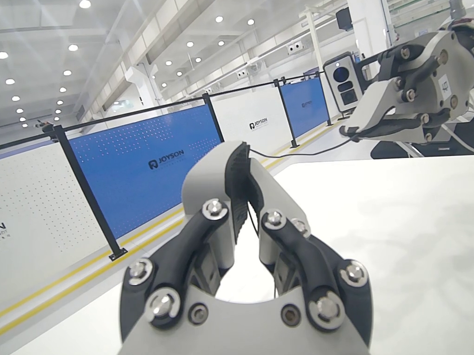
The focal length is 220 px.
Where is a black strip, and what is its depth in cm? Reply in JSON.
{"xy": [118, 251], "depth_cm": 185.5}
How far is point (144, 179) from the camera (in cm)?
207.0
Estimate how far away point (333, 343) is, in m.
0.054
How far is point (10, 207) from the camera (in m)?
1.465
